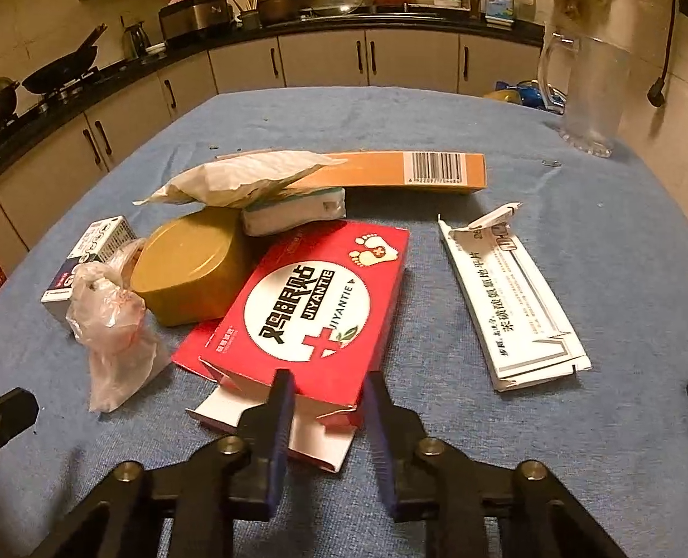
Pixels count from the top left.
Q1. Locate a crumpled plastic bag and estimate the distance from the camera (inches). (Use "unknown" if it's out of view.)
A1. (115,341), 4.9 in

Q2. Point to the tan tub, then give the depth in inches. (Use "unknown" if it's out of view.)
A2. (190,269), 6.3 in

Q3. Does the photo show a white wrapper?
A3. yep

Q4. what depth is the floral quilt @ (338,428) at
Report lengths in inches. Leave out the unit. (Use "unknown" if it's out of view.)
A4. unknown

Q5. Guess how far the spot at pixel (375,383) is from the lens. Report lengths in inches. Leave out the unit.
A5. 4.3

Q6. What distance separates the spot at pixel (577,385) from the camera? Report lengths in inches. Leave out the unit.
A6. 5.5

Q7. Could you estimate how far the red carton @ (326,308) is from the camera? Report lengths in inches. Leave out the unit. (Use "unknown" if it's out of view.)
A7. 5.9

